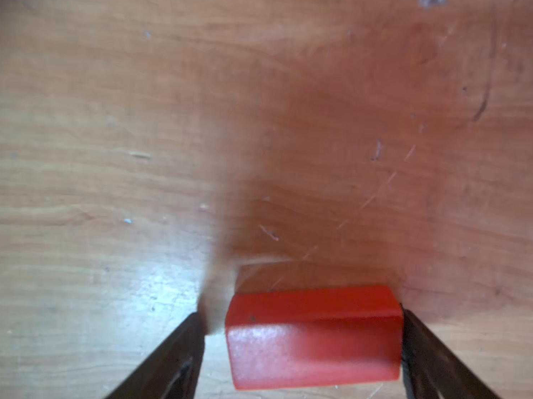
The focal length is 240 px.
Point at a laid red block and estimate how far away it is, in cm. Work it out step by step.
Position in the image: (311, 338)
Edge pixels: (227, 343), (402, 332)
Size in the image = sqrt((402 - 227)**2 + (343 - 332)**2) = 175 px
Actual size ~ 6.2 cm
Depth = focal length * actual size / size in the image = 240 * 6.2 / 175 = 8.5 cm
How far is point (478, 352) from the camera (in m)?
0.11
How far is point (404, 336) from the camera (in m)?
0.09
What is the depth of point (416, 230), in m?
0.09
